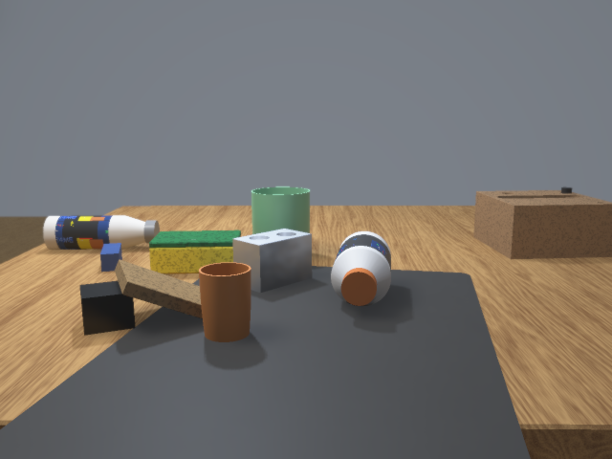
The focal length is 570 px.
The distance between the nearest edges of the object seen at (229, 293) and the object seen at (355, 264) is 0.079m.
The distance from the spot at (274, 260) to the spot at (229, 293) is 0.141m.
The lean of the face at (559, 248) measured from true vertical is 0 degrees.
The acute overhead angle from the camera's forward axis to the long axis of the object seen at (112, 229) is 89 degrees.
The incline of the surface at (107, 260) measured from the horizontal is 90 degrees.
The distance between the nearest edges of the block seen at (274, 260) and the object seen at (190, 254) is 0.031m.
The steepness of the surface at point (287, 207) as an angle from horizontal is 90 degrees.
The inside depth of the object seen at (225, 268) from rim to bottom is 0.051m.
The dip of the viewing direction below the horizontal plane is 12 degrees.
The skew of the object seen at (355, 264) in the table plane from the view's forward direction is 8 degrees.
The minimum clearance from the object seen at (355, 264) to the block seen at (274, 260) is 0.030m.
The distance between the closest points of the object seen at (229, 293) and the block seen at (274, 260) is 0.086m.
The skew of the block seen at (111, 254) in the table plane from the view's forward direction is 15 degrees.
